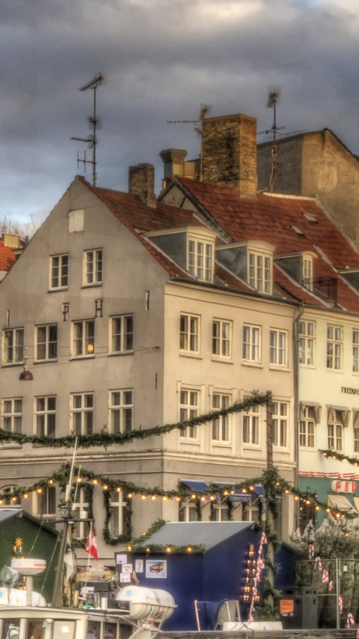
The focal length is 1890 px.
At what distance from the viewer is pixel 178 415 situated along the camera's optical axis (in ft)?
200

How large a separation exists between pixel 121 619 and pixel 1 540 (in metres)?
14.5

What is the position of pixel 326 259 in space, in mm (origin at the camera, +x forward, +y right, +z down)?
(72275, 5624, -2270)

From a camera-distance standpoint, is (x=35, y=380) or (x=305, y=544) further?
(x=35, y=380)

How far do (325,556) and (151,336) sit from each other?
38.5 feet

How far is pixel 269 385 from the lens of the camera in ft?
214

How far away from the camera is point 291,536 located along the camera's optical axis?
2133 inches

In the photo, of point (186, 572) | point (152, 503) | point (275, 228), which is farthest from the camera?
point (275, 228)

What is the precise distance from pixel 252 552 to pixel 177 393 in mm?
11193

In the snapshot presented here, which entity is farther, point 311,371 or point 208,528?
point 311,371

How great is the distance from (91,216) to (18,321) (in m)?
4.90

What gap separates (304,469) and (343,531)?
43.5 ft

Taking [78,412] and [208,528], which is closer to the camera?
[208,528]

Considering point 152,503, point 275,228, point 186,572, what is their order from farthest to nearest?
point 275,228
point 152,503
point 186,572

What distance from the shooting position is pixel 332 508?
175ft

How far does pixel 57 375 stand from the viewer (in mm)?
64020

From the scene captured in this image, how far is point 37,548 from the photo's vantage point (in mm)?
48015

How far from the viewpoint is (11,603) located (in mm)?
32341

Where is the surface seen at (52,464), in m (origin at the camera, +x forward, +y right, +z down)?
(62.17, -4.18, 4.76)

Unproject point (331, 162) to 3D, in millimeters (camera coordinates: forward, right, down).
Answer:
(77270, 6195, -6374)

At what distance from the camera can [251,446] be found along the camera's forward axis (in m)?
63.3

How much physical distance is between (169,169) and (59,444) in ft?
57.4

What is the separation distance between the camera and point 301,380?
6691 cm
